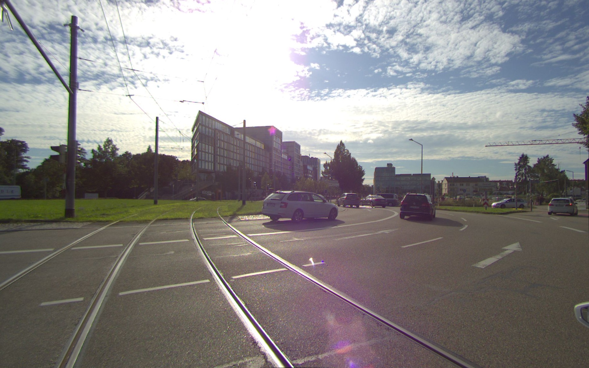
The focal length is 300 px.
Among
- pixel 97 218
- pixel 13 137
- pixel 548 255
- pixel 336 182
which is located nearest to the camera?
pixel 548 255

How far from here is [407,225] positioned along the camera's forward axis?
42.6 feet

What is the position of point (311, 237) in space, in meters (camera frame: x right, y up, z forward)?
(0.45, -1.51, 9.25)

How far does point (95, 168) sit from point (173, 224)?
62.7 m

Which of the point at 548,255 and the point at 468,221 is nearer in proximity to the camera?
the point at 548,255

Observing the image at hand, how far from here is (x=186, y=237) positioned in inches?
349

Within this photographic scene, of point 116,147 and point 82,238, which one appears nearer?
point 82,238

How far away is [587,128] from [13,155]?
355 ft

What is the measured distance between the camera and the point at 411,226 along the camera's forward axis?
12.6 m

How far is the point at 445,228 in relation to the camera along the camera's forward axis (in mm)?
12243

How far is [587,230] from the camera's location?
12418 mm

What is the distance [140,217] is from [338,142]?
66458 mm

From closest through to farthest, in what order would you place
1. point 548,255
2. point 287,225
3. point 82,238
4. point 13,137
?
1. point 548,255
2. point 82,238
3. point 287,225
4. point 13,137

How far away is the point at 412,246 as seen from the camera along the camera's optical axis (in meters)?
8.06

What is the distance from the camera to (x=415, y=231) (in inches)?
435

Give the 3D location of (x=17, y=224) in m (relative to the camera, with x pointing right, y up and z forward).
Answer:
(-9.97, -1.31, 10.77)

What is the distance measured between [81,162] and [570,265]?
76.1 meters

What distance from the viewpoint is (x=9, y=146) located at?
7446 centimetres

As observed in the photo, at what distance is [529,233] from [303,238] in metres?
8.64

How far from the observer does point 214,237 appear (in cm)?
901

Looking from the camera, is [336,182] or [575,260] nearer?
[575,260]

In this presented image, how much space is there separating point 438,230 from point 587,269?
18.0 feet

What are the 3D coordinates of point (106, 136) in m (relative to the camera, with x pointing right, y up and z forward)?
(-41.86, 10.53, 66.44)
